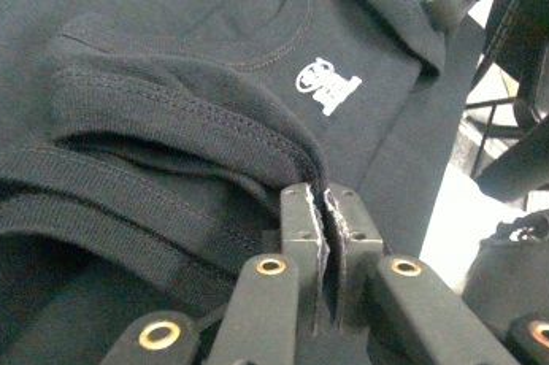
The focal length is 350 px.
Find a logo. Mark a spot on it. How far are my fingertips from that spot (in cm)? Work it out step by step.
Where the fingertips would meet: pixel (314, 213), depth ≈ 11.4 cm
Logo: pixel (329, 81), depth ≈ 16.7 cm
Ahead = object depth - fingertip depth = 16.7 - 11.4 = 5.3 cm
Right of the fingertips ≈ 1.1 cm
Down from the fingertips ≈ -6.0 cm
Total distance = √(ahead² + right² + down²) = √(5.3² + 1.1² + (-6.0)²) = 8.1 cm
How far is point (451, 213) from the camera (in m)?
0.29
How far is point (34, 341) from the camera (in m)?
0.10
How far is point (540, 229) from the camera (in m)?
0.27
